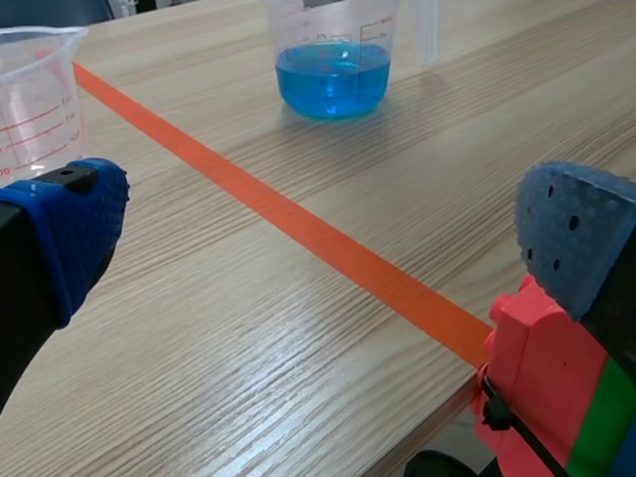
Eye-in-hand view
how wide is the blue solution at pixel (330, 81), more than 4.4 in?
no
